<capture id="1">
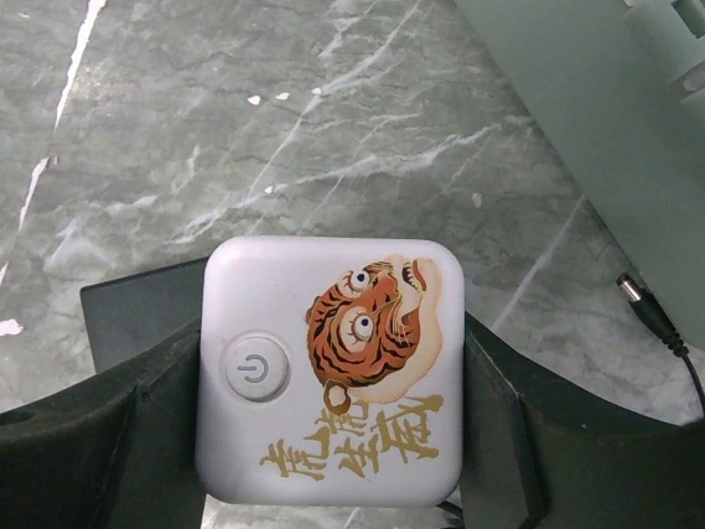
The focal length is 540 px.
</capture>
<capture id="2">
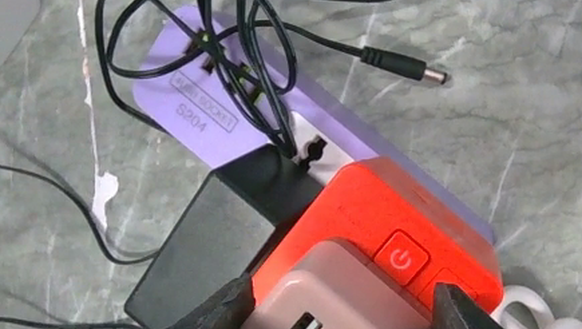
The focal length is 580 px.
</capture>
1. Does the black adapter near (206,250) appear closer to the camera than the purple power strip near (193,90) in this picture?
yes
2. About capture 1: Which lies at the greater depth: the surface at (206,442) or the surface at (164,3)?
surface at (164,3)
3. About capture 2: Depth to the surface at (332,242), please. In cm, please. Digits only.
13.3
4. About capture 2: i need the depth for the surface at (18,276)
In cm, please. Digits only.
32.6
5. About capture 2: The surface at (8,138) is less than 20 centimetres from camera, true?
no
